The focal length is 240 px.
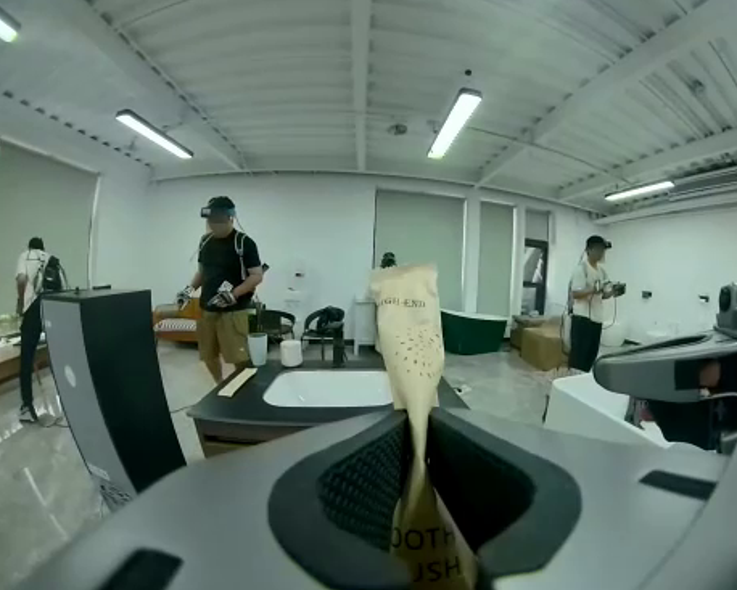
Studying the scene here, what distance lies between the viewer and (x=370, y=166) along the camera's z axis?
10.860ft

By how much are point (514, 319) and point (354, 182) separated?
10.697 ft

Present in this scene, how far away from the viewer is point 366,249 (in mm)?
3634

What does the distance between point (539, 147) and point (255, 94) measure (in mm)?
2984

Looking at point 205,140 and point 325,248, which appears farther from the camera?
point 325,248

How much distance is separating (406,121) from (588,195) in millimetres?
3600

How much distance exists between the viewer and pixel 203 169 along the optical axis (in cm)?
320.0

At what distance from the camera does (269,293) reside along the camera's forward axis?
3528mm

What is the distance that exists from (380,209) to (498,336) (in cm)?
265.2

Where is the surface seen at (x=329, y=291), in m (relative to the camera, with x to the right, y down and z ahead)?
(-0.583, -0.048, 3.598)

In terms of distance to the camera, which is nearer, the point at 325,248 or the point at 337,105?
the point at 337,105

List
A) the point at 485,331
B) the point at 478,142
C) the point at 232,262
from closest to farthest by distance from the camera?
1. the point at 232,262
2. the point at 478,142
3. the point at 485,331

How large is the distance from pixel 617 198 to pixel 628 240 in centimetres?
145.4

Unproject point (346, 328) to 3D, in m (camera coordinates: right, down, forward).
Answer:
(-0.332, 0.509, 3.662)

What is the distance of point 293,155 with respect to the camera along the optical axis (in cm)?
323.6

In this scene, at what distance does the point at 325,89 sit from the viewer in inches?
73.26

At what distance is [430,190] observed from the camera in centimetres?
359.3

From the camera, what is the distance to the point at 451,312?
314.5 cm

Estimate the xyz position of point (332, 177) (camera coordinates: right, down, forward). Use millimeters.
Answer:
(-584, -1773, 3495)

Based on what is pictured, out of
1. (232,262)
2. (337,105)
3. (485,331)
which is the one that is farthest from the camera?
(485,331)

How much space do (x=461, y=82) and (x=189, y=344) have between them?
15.035 feet

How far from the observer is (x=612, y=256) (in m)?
3.355

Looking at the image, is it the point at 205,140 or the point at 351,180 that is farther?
the point at 351,180
